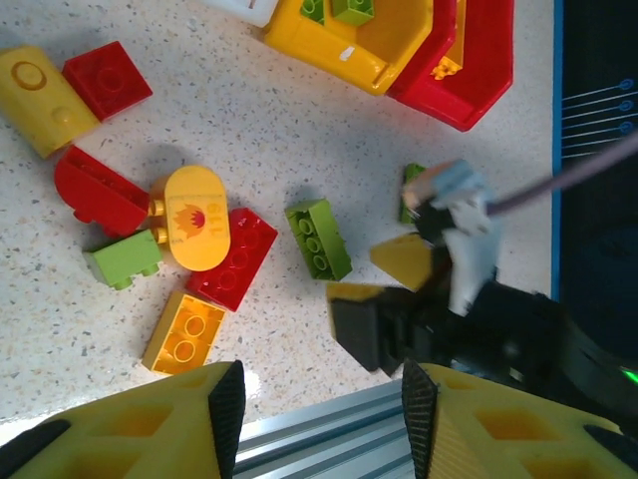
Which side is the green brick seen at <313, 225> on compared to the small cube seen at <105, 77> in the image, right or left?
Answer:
Right.
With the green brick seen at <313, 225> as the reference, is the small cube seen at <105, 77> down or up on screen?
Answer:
Up.
